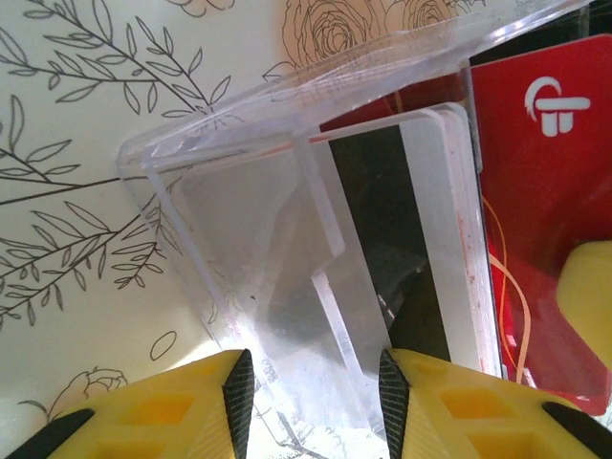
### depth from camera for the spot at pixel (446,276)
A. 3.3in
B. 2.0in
A

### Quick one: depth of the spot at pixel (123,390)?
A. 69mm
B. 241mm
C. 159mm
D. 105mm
A

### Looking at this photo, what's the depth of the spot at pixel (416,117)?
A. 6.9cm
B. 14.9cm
A

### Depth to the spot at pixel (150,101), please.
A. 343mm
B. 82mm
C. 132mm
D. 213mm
B

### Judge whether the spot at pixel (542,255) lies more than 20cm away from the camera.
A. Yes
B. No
B

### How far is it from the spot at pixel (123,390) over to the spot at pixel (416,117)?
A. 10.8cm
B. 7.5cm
B

